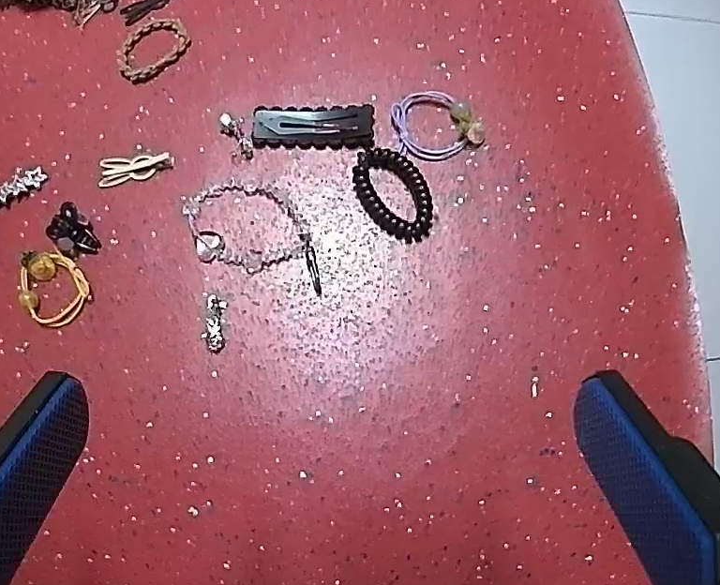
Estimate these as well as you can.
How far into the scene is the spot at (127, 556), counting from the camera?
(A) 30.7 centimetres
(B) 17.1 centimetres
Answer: A
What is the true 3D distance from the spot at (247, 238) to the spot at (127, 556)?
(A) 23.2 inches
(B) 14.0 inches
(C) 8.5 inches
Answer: C
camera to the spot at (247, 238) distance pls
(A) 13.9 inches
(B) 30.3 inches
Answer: A
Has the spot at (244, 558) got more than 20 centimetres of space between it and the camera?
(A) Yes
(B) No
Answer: A
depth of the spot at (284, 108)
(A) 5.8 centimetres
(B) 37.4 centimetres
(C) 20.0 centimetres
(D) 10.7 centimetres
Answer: B
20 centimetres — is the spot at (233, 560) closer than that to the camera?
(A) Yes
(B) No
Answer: B
